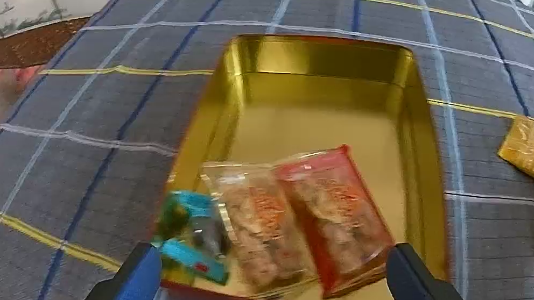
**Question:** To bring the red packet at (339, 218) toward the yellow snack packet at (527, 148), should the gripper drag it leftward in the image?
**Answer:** no

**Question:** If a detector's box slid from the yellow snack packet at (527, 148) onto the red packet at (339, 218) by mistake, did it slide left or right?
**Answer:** left

